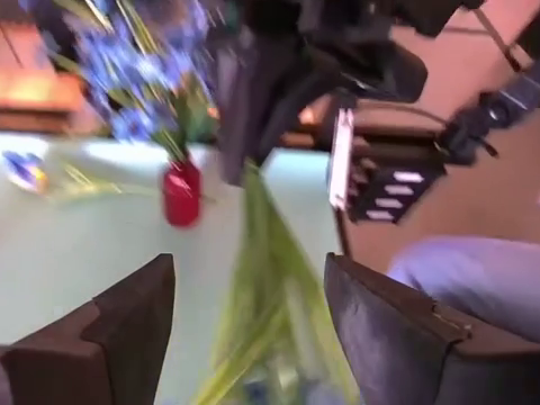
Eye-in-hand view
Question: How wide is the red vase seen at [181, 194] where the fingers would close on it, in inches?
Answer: 2.0 in.

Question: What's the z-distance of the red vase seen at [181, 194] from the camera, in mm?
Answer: 480 mm.

